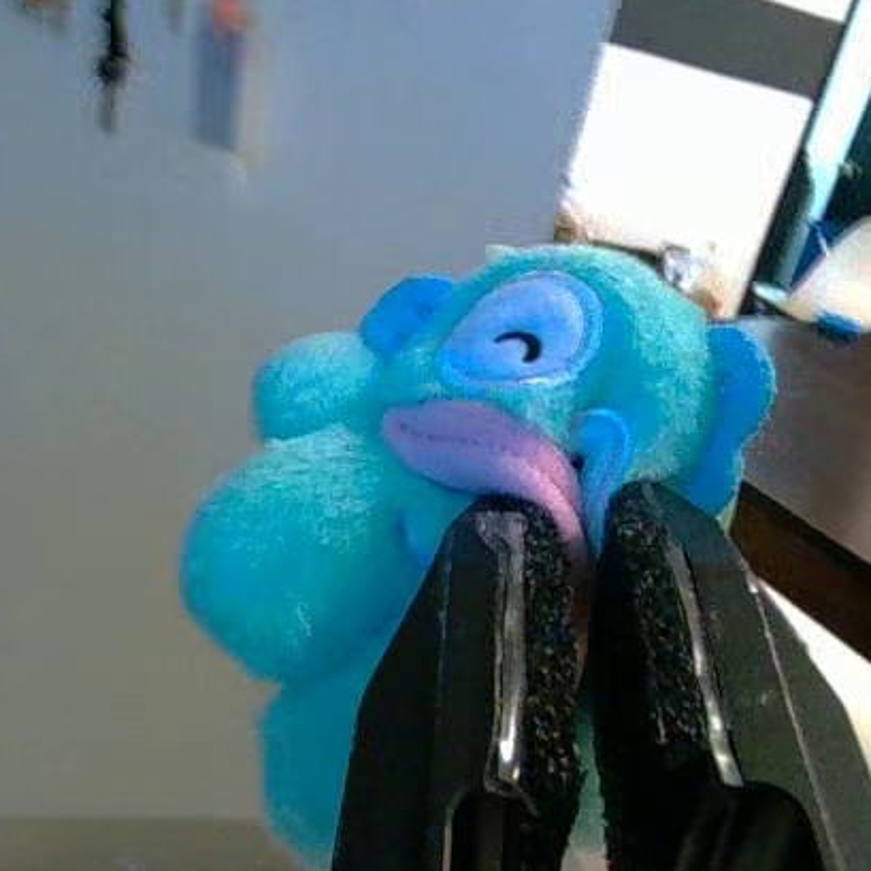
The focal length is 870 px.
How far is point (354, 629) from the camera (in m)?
0.10
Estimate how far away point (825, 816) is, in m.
0.06
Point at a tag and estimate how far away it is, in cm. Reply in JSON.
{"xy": [222, 54], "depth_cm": 60.9}
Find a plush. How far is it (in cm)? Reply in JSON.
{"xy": [486, 441], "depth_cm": 10.4}
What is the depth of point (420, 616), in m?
0.08
